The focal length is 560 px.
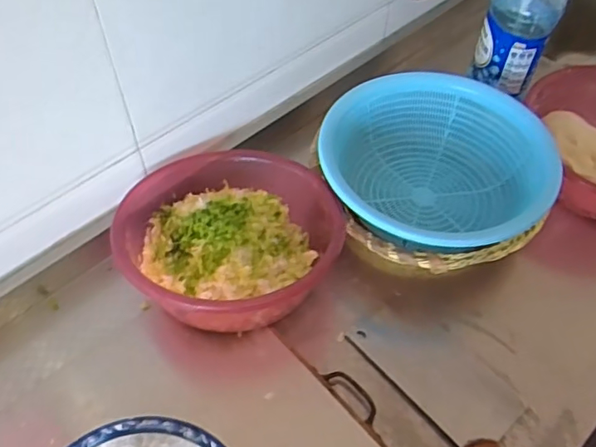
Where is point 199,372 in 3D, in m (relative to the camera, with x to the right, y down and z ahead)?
(-0.105, 0.160, 0.598)

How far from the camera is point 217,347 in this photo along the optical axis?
0.61m

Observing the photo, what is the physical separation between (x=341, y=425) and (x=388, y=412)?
6.3 centimetres

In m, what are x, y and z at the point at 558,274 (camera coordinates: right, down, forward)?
(0.338, 0.066, 0.724)

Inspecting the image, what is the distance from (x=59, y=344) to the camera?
62.6 centimetres

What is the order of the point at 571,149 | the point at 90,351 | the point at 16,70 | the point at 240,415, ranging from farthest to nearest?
1. the point at 571,149
2. the point at 90,351
3. the point at 240,415
4. the point at 16,70

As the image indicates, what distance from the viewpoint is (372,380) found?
0.60 meters

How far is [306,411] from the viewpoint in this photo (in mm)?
559

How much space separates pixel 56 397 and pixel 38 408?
19mm

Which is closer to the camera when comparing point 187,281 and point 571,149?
point 187,281

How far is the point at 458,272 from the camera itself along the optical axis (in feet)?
2.39

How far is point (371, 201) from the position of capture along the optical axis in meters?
0.73

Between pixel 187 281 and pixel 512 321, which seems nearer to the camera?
pixel 187 281

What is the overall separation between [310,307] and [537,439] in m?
0.28

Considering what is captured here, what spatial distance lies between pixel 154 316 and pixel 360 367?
243mm

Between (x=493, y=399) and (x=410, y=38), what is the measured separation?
622mm

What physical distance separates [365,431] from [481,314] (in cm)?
21.1

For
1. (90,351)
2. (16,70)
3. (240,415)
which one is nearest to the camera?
(16,70)

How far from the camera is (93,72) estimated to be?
0.55 m

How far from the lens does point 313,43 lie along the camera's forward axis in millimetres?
797

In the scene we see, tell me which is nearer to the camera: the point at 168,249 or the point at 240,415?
the point at 240,415

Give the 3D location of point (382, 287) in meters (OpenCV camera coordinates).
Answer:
(0.104, 0.078, 0.686)

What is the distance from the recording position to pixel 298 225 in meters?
0.71
